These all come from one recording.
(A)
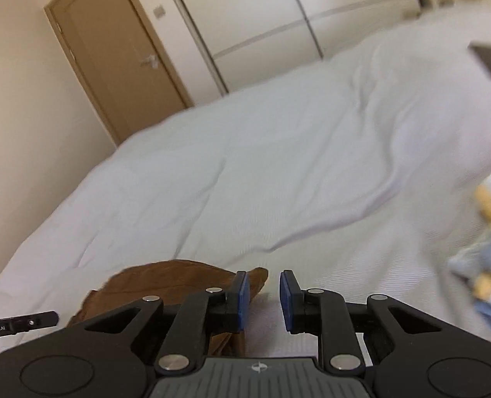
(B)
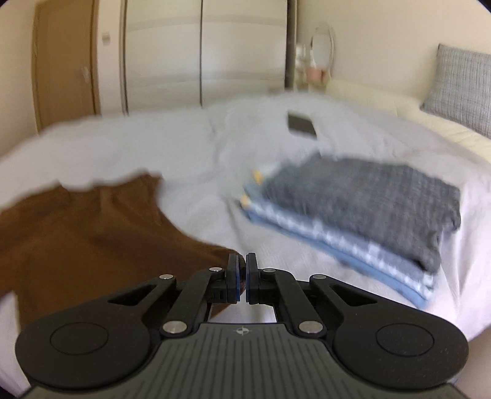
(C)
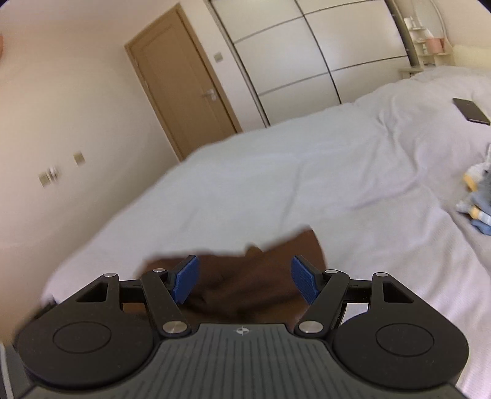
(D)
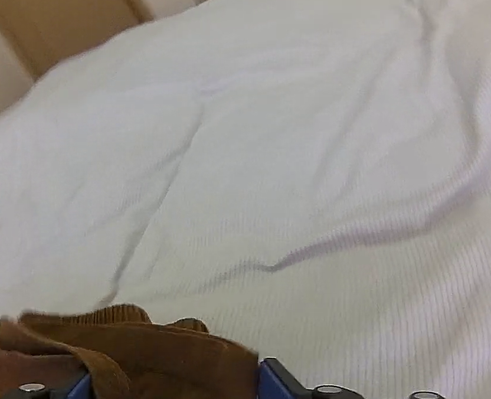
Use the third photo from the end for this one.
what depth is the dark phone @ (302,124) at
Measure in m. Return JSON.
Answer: {"answer_m": 0.60}
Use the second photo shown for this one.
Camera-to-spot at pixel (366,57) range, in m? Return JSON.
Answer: {"answer_m": 1.13}
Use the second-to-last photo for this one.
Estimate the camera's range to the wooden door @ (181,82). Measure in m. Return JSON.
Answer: {"answer_m": 2.21}
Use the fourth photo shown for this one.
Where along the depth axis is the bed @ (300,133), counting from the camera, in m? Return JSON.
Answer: {"answer_m": 0.46}
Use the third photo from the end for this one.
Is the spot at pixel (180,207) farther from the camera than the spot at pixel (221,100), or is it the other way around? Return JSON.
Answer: {"answer": "spot at pixel (221,100)"}
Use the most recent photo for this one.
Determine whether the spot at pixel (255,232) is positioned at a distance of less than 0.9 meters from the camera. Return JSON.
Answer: {"answer": true}
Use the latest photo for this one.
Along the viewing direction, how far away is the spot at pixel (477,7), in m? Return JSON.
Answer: {"answer_m": 0.39}
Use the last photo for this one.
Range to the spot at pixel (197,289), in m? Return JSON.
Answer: {"answer_m": 0.35}
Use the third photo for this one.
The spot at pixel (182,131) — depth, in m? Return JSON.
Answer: {"answer_m": 2.59}
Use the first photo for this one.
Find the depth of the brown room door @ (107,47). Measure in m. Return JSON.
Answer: {"answer_m": 2.04}
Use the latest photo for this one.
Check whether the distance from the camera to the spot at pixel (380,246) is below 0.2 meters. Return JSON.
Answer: {"answer": false}
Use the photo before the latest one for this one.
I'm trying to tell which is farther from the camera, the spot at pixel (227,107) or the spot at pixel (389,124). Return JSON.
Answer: {"answer": "spot at pixel (227,107)"}
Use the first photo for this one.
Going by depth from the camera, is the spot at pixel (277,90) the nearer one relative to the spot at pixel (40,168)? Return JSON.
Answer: {"answer": true}
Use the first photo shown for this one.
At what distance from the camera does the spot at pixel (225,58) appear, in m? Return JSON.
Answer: {"answer_m": 2.08}
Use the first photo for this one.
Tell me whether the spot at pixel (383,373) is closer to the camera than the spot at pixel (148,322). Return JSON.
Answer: {"answer": true}
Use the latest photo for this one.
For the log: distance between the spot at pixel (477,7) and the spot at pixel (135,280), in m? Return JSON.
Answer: {"answer_m": 0.46}
